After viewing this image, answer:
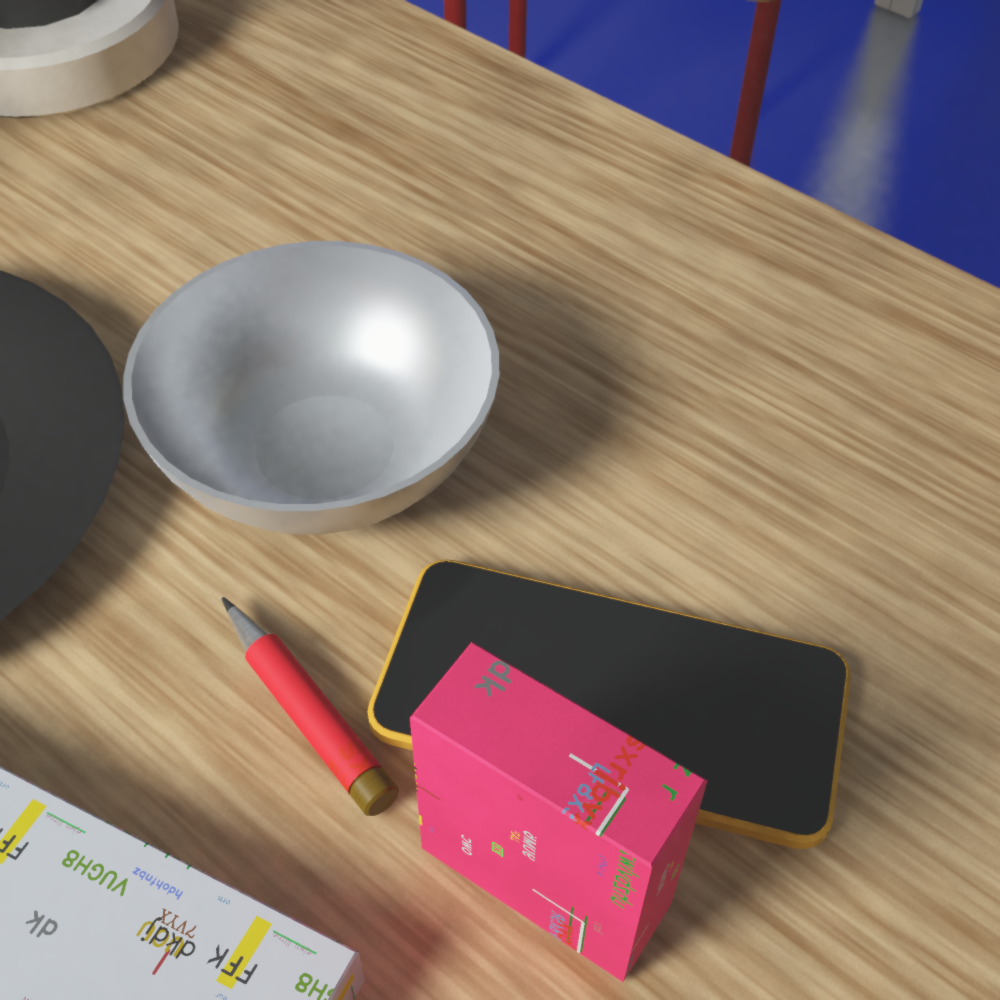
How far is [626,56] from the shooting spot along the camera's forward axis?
2.194 metres

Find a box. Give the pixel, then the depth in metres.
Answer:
[551, 808], 0.344 metres

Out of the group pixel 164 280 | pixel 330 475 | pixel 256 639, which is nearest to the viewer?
pixel 256 639

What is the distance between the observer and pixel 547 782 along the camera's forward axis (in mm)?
347

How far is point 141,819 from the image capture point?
43.4 cm

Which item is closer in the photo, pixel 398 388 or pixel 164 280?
pixel 398 388

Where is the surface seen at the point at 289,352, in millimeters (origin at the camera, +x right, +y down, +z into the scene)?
(-89, -62, 551)

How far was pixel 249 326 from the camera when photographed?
0.544 meters

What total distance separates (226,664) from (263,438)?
105mm

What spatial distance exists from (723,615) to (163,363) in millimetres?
239

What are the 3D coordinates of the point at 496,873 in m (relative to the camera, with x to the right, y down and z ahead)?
(-0.001, 0.115, 0.402)

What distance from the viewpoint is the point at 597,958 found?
1.314ft

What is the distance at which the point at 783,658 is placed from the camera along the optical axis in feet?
1.528

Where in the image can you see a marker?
(314, 715)

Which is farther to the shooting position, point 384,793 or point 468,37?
point 468,37

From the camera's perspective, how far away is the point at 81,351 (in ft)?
1.782

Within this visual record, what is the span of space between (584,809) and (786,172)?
1811 millimetres

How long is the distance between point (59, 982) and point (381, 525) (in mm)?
204

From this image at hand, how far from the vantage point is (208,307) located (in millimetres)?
531
